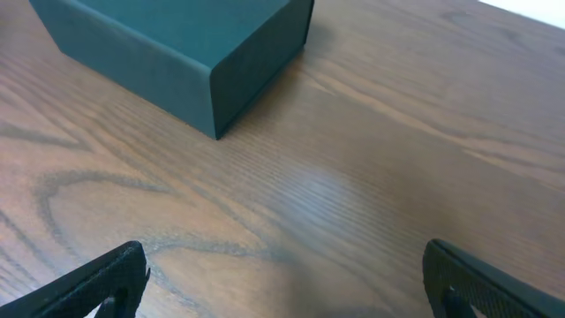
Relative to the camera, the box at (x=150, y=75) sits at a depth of 9.4 inches.
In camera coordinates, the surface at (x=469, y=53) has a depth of 15.2 inches.
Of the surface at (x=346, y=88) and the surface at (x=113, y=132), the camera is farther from the surface at (x=346, y=88).
